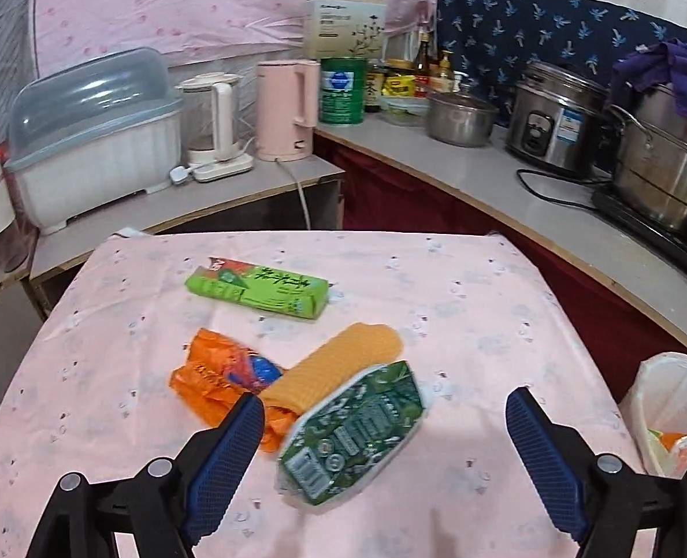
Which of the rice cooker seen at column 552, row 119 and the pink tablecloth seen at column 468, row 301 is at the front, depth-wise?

The pink tablecloth.

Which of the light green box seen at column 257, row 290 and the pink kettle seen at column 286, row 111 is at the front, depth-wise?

The light green box.

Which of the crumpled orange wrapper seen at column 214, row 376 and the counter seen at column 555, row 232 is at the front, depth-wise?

The crumpled orange wrapper.

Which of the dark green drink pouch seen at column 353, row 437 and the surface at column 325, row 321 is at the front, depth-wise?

The dark green drink pouch seen at column 353, row 437.

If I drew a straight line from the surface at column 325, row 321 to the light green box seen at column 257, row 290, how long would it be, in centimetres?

8.1 centimetres.

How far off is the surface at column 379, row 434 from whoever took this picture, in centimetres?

23.1 centimetres.

